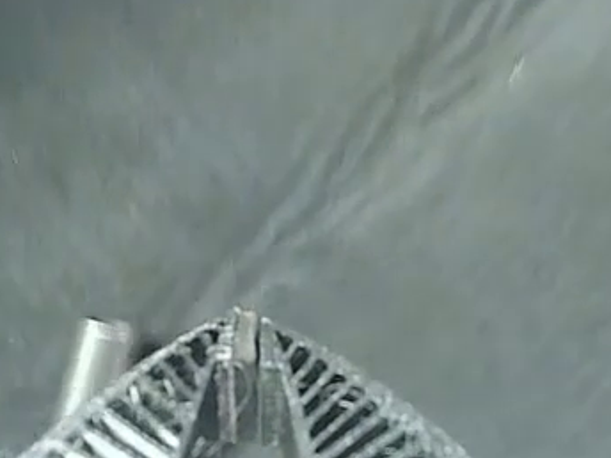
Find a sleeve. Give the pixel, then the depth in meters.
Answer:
(93, 364), 0.183 meters

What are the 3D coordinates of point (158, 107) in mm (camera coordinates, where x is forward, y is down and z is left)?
(200, -30, 37)

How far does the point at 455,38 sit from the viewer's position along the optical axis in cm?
18.7

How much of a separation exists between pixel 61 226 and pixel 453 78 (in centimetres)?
10.4

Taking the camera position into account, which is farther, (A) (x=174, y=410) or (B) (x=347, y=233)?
(B) (x=347, y=233)

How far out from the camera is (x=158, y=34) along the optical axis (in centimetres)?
20.2

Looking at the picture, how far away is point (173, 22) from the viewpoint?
20.1cm

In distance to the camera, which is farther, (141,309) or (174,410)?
(141,309)

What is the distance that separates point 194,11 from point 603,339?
12.4 cm

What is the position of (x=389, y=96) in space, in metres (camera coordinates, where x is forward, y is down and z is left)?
(0.190, -0.031, -0.020)

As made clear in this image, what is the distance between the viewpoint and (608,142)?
18.5 cm

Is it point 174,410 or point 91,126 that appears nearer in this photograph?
point 174,410

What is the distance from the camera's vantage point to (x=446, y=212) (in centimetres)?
19.1

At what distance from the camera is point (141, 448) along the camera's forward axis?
0.097m

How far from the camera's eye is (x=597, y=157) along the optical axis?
186 millimetres

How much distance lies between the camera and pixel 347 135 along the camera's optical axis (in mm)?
192

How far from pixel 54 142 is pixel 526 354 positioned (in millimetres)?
126
